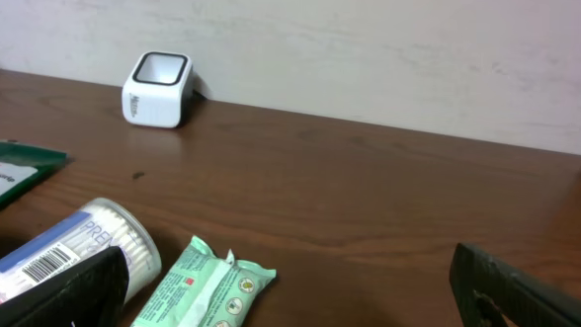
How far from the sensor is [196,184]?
39.1 cm

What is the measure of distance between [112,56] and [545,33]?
754 millimetres

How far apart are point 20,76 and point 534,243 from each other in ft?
2.867

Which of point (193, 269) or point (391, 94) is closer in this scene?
point (193, 269)

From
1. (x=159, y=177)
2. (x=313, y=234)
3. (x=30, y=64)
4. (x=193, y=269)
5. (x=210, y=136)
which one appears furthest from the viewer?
(x=30, y=64)

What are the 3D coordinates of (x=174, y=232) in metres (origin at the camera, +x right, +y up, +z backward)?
(-0.117, -0.070, -0.321)

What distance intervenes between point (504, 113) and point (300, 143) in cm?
38.9

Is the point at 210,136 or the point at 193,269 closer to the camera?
the point at 193,269

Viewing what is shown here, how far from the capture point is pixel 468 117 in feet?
1.972

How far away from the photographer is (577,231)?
416 millimetres

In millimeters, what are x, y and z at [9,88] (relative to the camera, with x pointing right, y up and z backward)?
(-496, 132, -546)

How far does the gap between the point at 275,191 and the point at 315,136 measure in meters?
0.176

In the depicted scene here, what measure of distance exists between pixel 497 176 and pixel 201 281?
484mm

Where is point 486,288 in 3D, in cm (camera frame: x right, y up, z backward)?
(4.9, -3.1, -8.1)

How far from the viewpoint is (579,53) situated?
531 mm

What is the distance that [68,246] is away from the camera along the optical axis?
200 millimetres

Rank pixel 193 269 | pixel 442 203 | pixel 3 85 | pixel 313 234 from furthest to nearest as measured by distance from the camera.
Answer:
pixel 3 85 → pixel 442 203 → pixel 313 234 → pixel 193 269

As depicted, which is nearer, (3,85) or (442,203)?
(442,203)

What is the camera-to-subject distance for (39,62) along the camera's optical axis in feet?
1.990

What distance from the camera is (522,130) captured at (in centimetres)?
60.8

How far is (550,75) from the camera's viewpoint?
1.811 ft

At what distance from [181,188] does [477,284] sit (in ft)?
1.139

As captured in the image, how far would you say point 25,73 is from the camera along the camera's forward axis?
0.611 m
